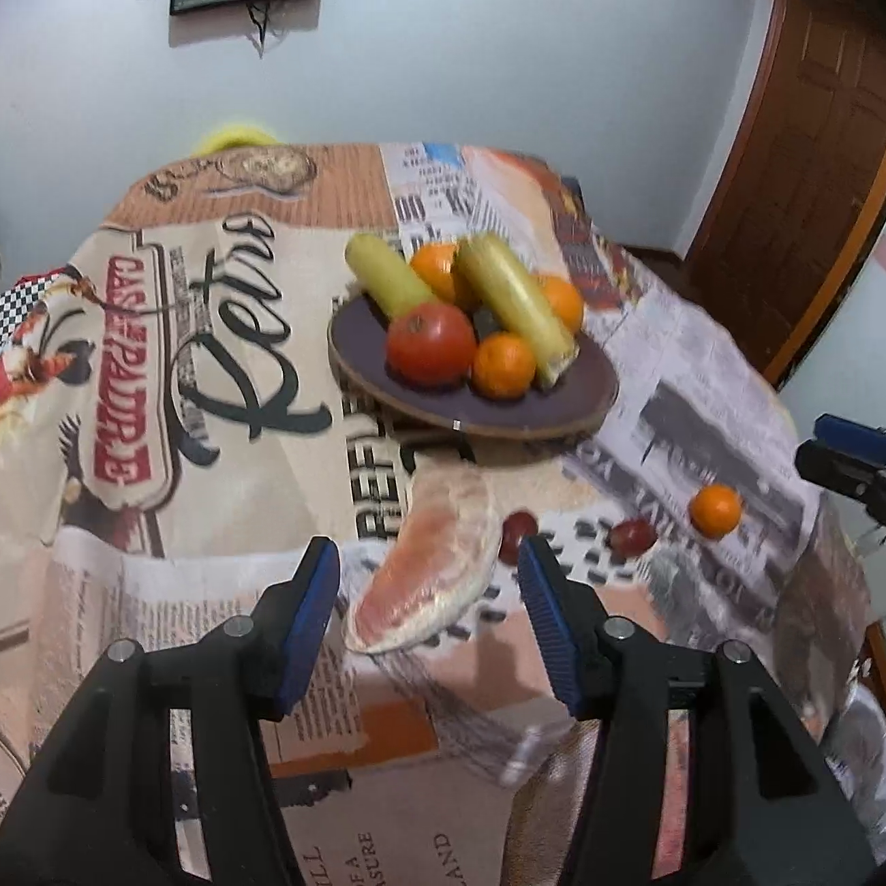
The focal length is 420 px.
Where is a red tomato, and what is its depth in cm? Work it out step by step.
Position in the image: (431, 343)
Edges: (386, 344), (476, 344)
Apparent size = 476 - 386 = 90 px
Physical size ~ 5.0 cm
Distance = focal length * physical size / apparent size = 420 * 5.0 / 90 = 23.3 cm
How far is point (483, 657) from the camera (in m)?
0.16
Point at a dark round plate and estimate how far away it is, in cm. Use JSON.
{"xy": [575, 407], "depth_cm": 23.9}
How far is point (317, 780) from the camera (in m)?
0.11
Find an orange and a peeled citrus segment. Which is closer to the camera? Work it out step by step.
Orange: pixel (503, 370), depth ~ 22.5 cm
Peeled citrus segment: pixel (435, 570), depth ~ 16.4 cm
Comparison: 16.4 < 22.5
Answer: peeled citrus segment
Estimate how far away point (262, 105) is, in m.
0.82
